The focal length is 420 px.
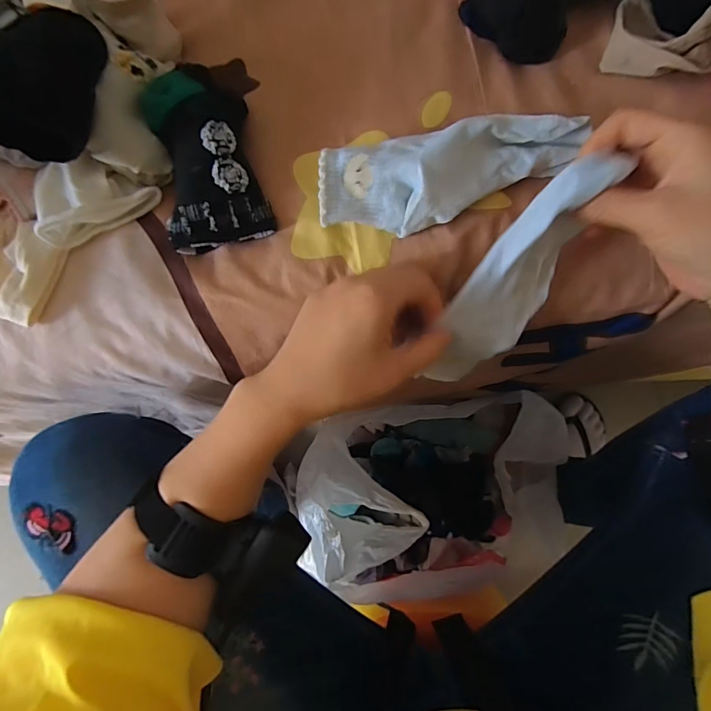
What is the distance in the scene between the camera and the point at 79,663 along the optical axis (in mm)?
216

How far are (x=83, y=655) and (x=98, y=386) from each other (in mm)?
193

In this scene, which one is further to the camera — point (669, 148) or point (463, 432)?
point (463, 432)

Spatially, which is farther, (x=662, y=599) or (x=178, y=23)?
(x=178, y=23)

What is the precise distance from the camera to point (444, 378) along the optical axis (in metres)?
0.35

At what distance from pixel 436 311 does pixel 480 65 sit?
22.0 cm

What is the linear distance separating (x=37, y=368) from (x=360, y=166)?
28.0cm

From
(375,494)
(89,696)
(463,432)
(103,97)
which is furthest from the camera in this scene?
(463,432)

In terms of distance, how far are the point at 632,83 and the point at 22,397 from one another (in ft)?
1.77

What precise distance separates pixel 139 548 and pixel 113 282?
0.19 metres

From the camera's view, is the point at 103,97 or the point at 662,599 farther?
the point at 662,599

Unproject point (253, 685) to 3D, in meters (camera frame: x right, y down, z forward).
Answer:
(-0.077, 0.250, 0.321)

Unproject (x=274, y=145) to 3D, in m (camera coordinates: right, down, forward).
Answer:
(-0.063, -0.164, 0.331)

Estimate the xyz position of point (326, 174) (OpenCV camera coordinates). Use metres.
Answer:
(-0.020, -0.126, 0.296)

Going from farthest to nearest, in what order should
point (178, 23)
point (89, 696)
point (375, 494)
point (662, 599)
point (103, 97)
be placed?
point (375, 494) → point (178, 23) → point (662, 599) → point (103, 97) → point (89, 696)

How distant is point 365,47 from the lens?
1.168ft

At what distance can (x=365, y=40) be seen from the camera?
35.9 cm

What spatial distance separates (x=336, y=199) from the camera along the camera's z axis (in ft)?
0.98

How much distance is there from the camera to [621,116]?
0.798ft

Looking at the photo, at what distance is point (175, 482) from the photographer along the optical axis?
25.4cm

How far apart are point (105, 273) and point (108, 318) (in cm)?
3.4

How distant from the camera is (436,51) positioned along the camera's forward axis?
0.35 m

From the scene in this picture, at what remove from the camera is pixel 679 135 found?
0.23 m
